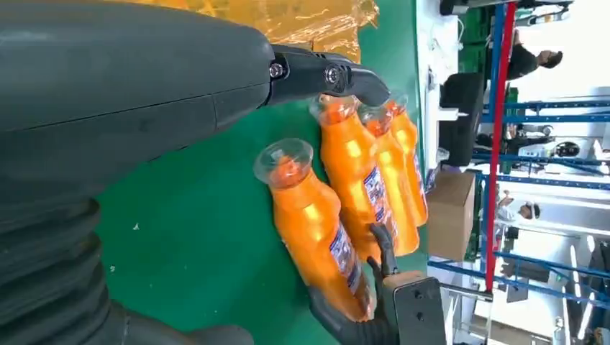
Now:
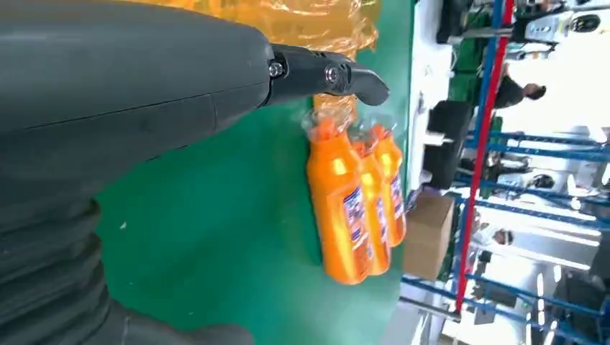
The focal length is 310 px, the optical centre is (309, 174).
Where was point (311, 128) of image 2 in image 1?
[320, 112]
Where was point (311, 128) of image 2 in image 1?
[319, 112]
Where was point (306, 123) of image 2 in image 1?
[313, 108]
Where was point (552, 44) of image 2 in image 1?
[563, 5]
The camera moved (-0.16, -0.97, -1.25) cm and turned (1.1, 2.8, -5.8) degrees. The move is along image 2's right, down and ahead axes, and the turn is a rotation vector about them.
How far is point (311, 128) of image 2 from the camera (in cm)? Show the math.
In image 1: (320, 112)
Lens distortion: small
With the camera's turn undone = (320, 112) rotated by (-1.1, -2.8, 5.8) degrees = (311, 119)
Disparity in y = 119 - 128 = -9 px, too small to triangulate
Depth ≈ 41.6 cm
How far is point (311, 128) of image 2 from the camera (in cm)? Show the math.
In image 1: (319, 112)
Lens distortion: small
With the camera's turn undone = (319, 112) rotated by (-1.1, -2.8, 5.8) degrees = (310, 119)
Disparity in y = 119 - 128 = -9 px, too small to triangulate
Depth ≈ 41.6 cm
